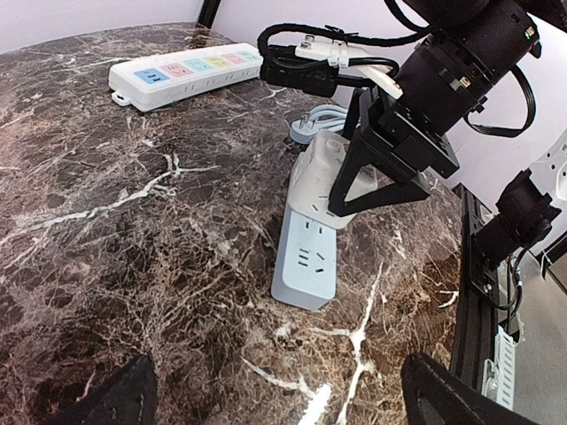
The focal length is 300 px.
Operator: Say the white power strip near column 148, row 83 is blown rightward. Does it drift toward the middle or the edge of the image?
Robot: the middle
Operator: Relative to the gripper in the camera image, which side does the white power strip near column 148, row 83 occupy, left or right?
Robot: left
